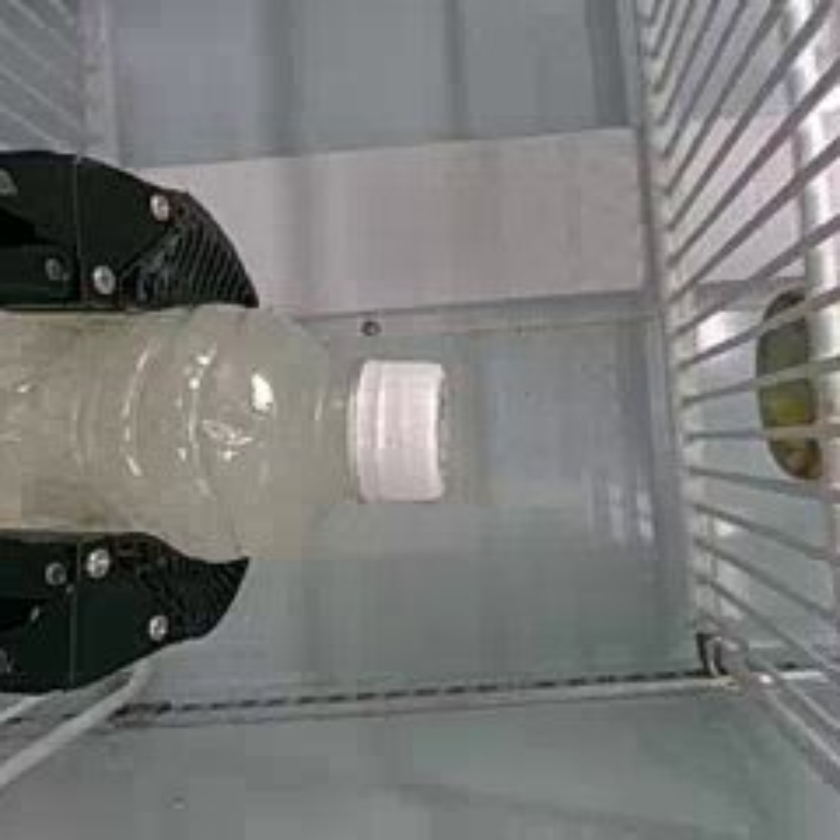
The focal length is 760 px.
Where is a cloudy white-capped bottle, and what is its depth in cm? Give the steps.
Position in the image: (145, 421)
Edge pixels: (154, 313), (154, 537)
Size in pixels = 537 - 313 = 224 px
True size: about 4.3 cm
Depth = focal length * true size / size in pixels = 760 * 4.3 / 224 = 14.6 cm
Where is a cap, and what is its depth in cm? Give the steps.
Position in the image: (400, 432)
Edge pixels: (395, 362), (395, 498)
Size in pixels = 498 - 362 = 136 px
True size: about 2.8 cm
Depth = focal length * true size / size in pixels = 760 * 2.8 / 136 = 15.6 cm
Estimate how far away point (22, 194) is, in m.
0.12
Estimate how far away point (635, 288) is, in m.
0.38
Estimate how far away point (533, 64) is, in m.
0.41
